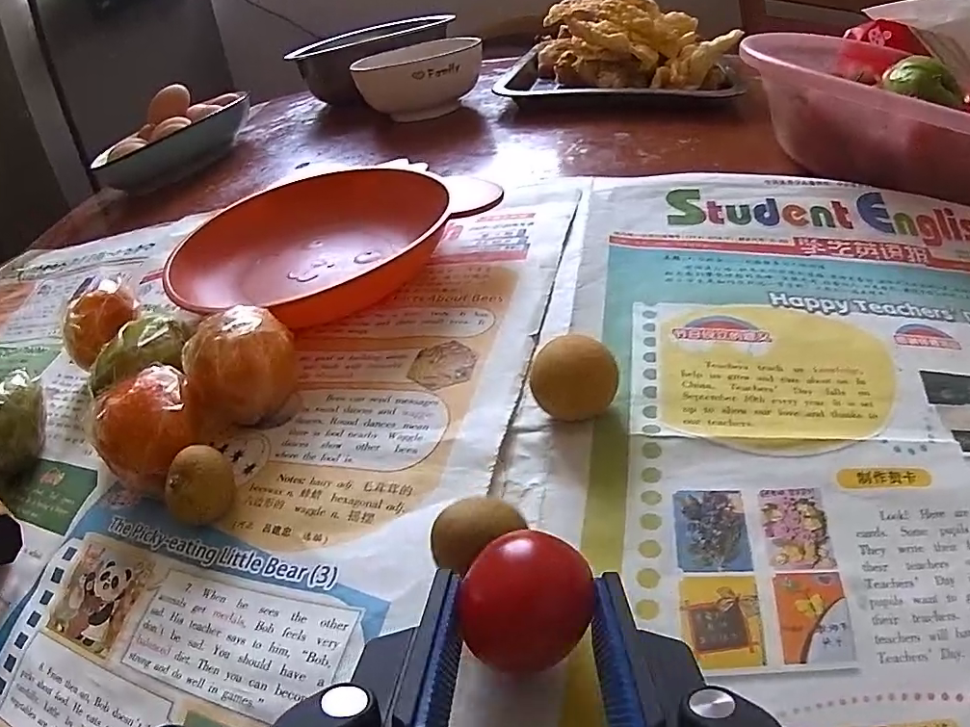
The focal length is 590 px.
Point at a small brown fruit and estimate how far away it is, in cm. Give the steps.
Pixel: (572, 377)
Edges: (529, 377), (618, 377)
Apparent size = 618 - 529 = 89 px
True size ≈ 2.6 cm
Depth = focal length · true size / apparent size = 590 · 2.6 / 89 = 17.2 cm
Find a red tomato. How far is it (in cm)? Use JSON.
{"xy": [524, 599], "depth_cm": 10.7}
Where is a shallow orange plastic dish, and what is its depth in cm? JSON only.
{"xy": [321, 246], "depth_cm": 27.9}
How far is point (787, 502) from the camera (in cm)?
15.1
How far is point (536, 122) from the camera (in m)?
0.396
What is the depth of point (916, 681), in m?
0.111
